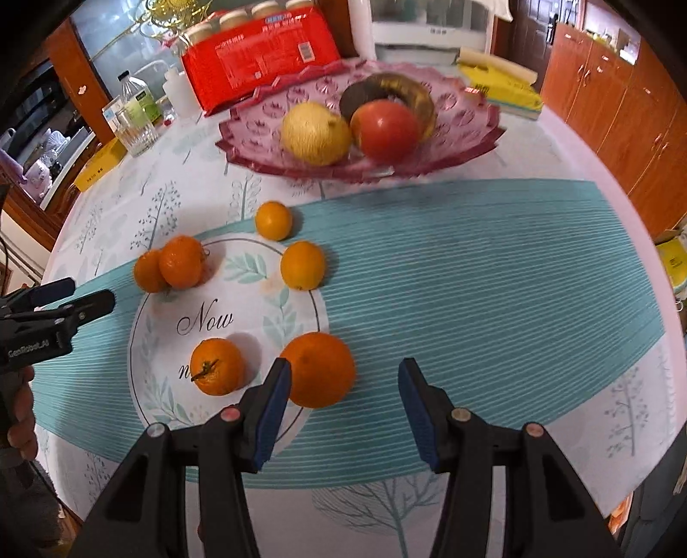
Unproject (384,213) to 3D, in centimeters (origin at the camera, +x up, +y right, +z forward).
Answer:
(7.1, 3.5, 21.7)

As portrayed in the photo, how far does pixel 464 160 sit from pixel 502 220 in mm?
91

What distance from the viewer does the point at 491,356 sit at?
15.9 cm

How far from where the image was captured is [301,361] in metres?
0.137

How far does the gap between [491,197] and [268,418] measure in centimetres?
25.6

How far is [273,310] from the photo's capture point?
191 mm

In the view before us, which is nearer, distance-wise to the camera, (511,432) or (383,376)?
(511,432)

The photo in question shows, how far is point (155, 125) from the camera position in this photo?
16.08 inches

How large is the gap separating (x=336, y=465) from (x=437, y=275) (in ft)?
0.499

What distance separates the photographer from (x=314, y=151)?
204mm

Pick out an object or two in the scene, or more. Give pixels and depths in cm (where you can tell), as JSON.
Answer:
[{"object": "apple", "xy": [384, 129], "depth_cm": 18.6}, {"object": "melon", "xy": [315, 133], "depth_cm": 19.2}, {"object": "stemmed orange", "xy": [216, 365], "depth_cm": 14.5}, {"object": "pink glass fruit dish", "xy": [266, 148]}]

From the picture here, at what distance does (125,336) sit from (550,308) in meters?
0.396

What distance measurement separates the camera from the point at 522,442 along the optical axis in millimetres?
61

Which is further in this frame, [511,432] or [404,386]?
[404,386]

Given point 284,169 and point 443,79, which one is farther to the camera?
point 443,79

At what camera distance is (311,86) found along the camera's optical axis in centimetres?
26.2

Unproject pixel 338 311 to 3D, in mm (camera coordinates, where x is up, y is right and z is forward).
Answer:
(-12, -4, 186)

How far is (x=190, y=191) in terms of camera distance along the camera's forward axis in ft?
0.882
